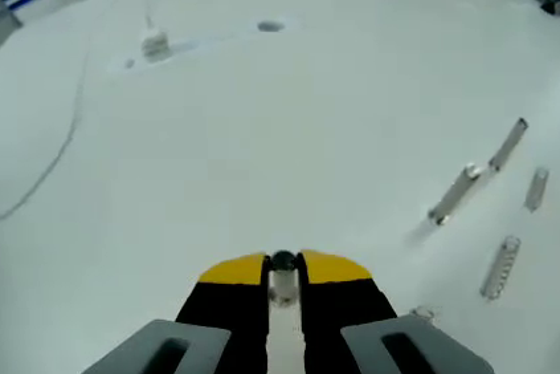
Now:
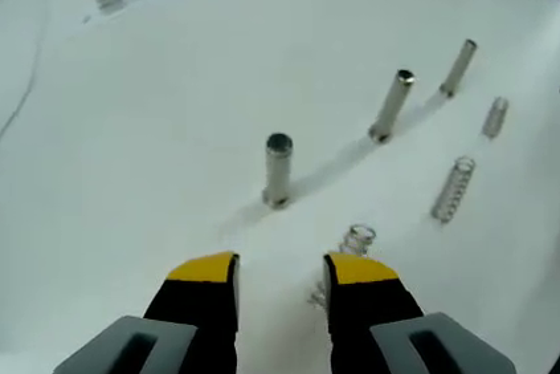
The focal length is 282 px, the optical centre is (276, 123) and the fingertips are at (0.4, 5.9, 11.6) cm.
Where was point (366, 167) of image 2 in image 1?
[425, 249]
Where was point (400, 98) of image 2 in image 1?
[464, 189]
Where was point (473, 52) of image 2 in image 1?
[524, 131]
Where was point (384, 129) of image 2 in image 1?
[443, 213]
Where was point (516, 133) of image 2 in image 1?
[554, 201]
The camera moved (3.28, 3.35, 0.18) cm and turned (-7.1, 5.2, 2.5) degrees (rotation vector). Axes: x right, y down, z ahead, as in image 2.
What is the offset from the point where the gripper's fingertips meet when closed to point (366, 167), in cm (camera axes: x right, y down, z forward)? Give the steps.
Same point in image 1: (425, 249)
Lens distortion: too large to triangulate
Depth ~ 17.8 cm
Right of the camera ~ 5.9 cm
Down from the camera ~ 2.9 cm
From the fingertips = (right, down, depth) - fingertips = (5.9, 2.9, 17.8) - (0.4, 5.9, 11.6) = (5.5, -3.0, 6.2) cm
Between the fingers? no
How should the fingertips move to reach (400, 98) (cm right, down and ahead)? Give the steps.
Same point in image 1: (464, 189)
Lens distortion: too large to triangulate
Depth ~ 15.9 cm
Right of the camera ~ 7.5 cm
Down from the camera ~ -1.5 cm
From the fingertips = (right, down, depth) - fingertips = (7.5, -1.5, 15.9) - (0.4, 5.9, 11.6) = (7.1, -7.4, 4.3) cm
Between the fingers? no
